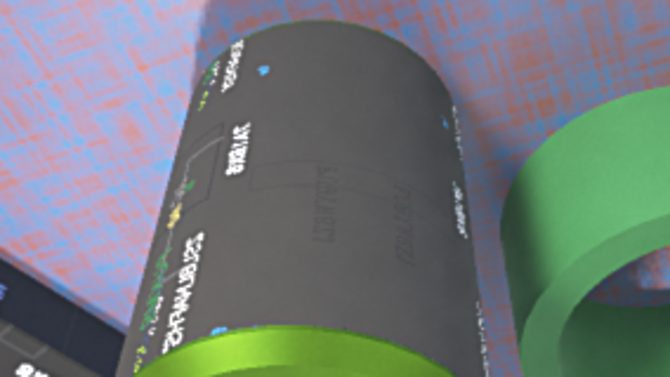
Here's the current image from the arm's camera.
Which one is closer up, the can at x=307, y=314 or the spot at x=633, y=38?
the can at x=307, y=314

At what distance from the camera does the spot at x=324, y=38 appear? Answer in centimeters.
approximately 22.2 centimeters

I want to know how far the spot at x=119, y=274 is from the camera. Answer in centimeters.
approximately 29.4 centimeters

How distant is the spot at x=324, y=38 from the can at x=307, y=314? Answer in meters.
approximately 0.089 meters

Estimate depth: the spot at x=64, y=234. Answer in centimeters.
approximately 28.4 centimeters

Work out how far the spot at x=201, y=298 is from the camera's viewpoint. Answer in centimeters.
approximately 16.2 centimeters

